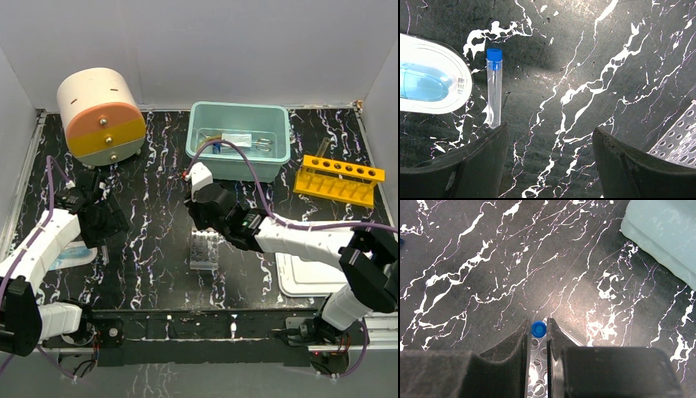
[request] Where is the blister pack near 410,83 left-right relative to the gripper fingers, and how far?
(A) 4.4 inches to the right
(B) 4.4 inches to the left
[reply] (B) 4.4 inches to the left
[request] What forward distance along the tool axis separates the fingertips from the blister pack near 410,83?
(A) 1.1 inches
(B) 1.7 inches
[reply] (A) 1.1 inches
